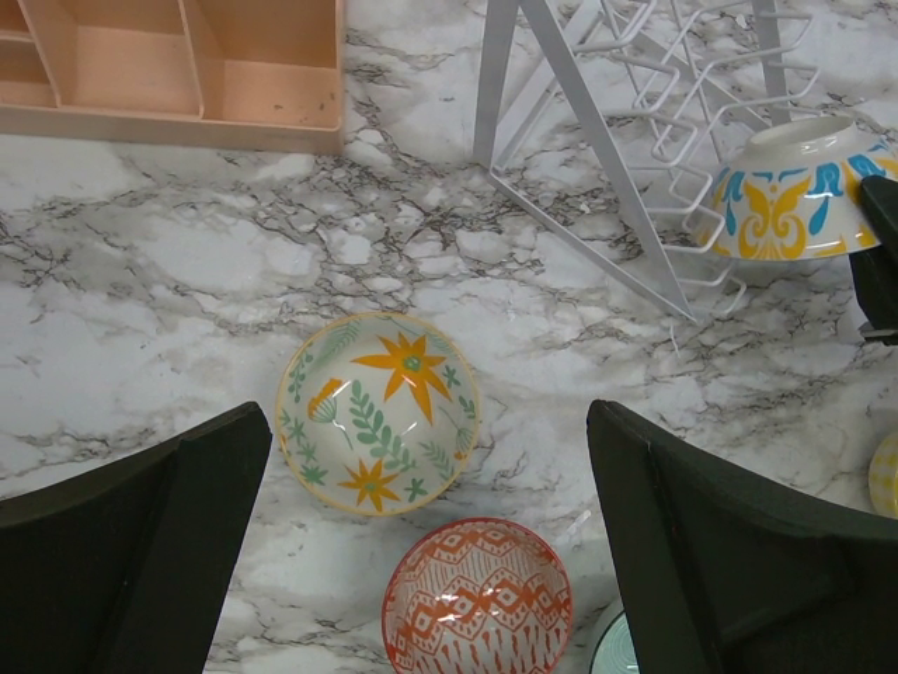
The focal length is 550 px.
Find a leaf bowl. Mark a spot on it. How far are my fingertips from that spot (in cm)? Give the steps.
Where the fingertips would meet: at (427, 413), depth ≈ 14.9 cm
Leaf bowl: at (375, 412), depth ≈ 37.4 cm
Ahead = object depth - fingertip depth = 37.4 - 14.9 = 22.5 cm
Right of the fingertips ≈ -4.6 cm
Down from the fingertips ≈ 2.7 cm
Distance = √(ahead² + right² + down²) = √(22.5² + (-4.6)² + 2.7²) = 23.1 cm
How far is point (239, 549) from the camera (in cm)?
13.0
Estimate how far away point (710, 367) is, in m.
0.421
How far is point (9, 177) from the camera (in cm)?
35.2
